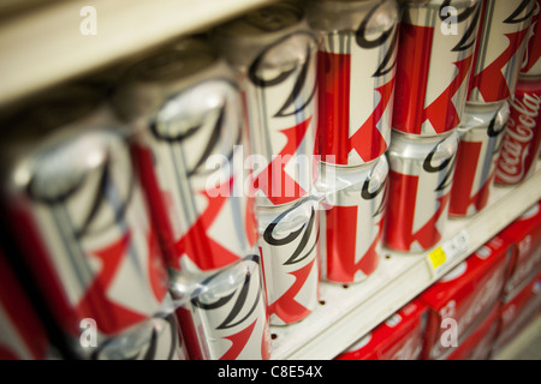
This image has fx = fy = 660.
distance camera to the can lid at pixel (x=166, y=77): 13.0 inches
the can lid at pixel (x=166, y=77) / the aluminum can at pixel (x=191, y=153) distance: 1.6 inches
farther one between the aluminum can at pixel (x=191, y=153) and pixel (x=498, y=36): pixel (x=498, y=36)
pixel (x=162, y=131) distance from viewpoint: 12.8 inches
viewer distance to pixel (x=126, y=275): 13.5 inches
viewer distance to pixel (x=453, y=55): 17.7 inches
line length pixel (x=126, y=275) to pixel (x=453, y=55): 10.4 inches
